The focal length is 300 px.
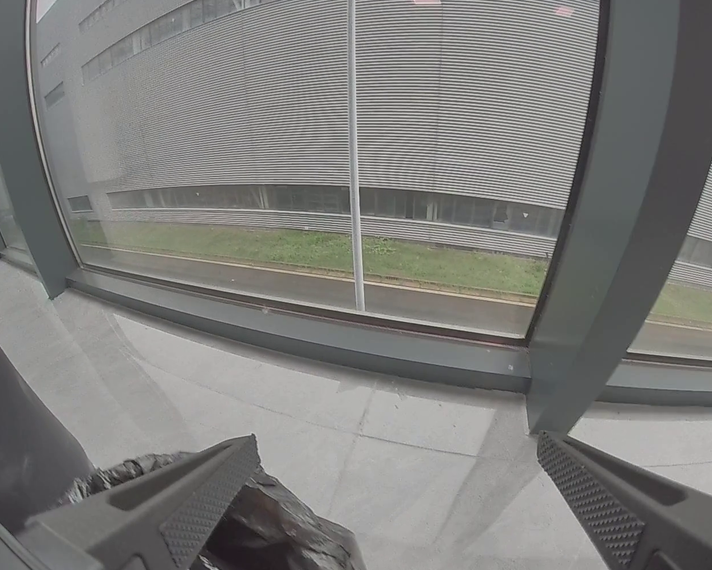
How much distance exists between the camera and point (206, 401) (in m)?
0.474

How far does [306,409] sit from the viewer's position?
1.499ft

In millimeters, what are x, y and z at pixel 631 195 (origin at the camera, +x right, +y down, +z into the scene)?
(251, -86, 197)

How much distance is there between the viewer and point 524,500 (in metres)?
0.295

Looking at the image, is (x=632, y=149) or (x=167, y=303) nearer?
(x=632, y=149)

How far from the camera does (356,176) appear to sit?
43.8 cm

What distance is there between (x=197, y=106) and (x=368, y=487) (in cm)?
66.2

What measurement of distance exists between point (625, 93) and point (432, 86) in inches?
9.15

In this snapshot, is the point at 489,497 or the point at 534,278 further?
the point at 534,278

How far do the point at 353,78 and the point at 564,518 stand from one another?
655 millimetres

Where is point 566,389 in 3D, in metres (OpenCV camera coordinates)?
(0.266, 0.134, 0.308)

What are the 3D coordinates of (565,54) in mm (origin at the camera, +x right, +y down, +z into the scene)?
(249, -289, 252)

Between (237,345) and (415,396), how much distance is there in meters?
0.366

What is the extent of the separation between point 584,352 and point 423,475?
0.859 feet

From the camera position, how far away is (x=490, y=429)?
0.393m

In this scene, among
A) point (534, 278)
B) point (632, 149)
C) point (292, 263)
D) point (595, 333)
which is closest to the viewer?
point (632, 149)

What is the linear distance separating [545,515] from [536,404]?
0.530 ft

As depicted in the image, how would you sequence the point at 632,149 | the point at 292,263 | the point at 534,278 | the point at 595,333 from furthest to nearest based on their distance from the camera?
the point at 292,263, the point at 534,278, the point at 595,333, the point at 632,149

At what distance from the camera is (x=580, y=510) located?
0.180 feet

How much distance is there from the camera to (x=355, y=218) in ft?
1.556

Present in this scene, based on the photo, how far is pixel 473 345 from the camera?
1.585 ft

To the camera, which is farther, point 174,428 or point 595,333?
point 174,428

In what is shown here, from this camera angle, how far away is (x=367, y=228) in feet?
1.567
